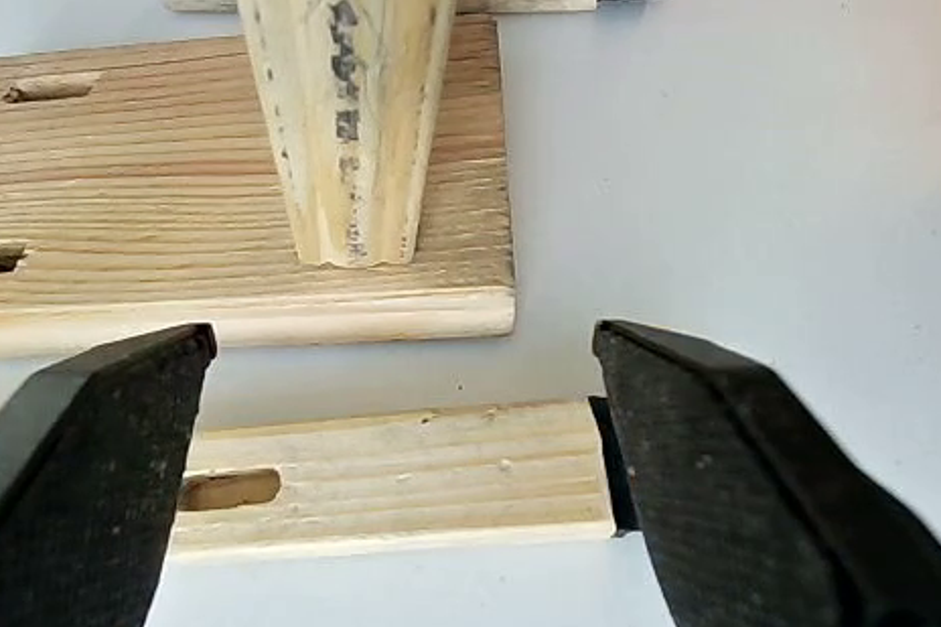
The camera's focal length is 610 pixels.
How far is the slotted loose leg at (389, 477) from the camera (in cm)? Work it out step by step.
Physical size ≈ 3.3 cm
Edge pixels: (386, 416), (393, 545)
Size in pixels = √((393 − 386)² + (545 − 416)²) = 129 px
Depth = focal length × physical size / size in pixels = 610 × 3.3 / 129 = 15.6 cm
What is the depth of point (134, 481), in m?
0.077
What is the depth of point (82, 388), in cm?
6.9
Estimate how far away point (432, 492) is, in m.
0.155
